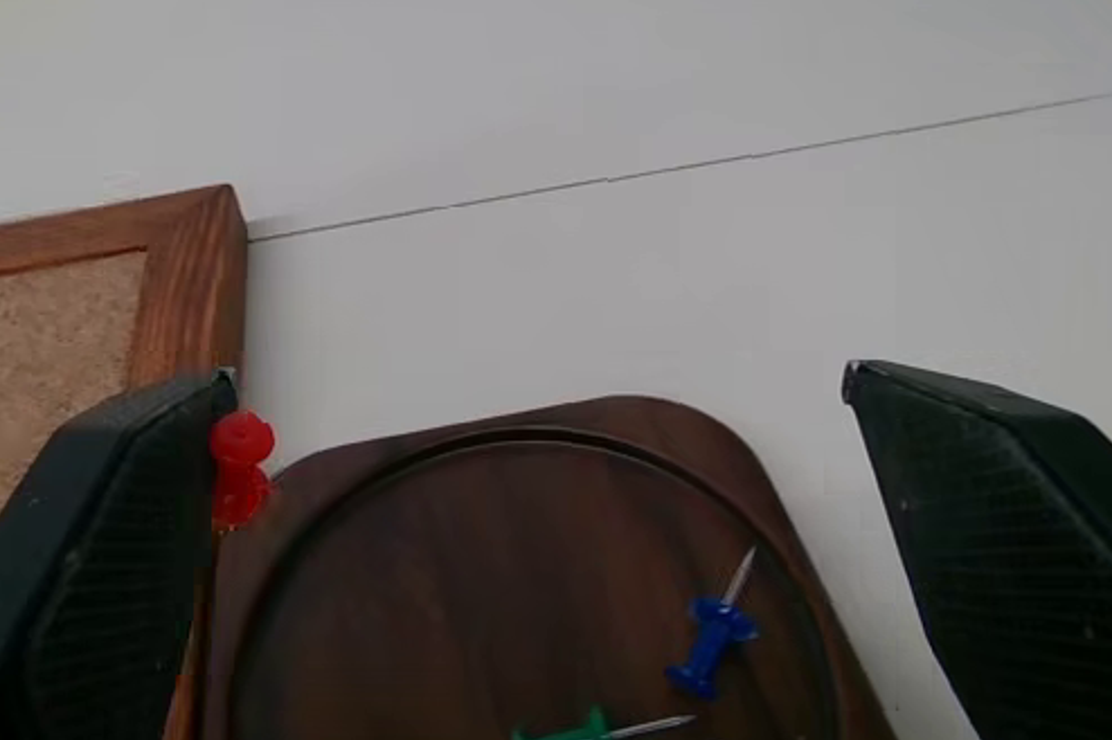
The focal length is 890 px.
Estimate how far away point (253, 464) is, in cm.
9.5
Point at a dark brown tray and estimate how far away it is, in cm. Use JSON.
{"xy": [464, 653], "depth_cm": 13.6}
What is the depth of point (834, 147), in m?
0.219
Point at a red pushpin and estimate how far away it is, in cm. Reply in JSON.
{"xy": [237, 455], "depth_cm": 9.4}
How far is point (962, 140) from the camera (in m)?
0.215
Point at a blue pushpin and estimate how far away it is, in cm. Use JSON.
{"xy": [716, 630], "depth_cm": 13.3}
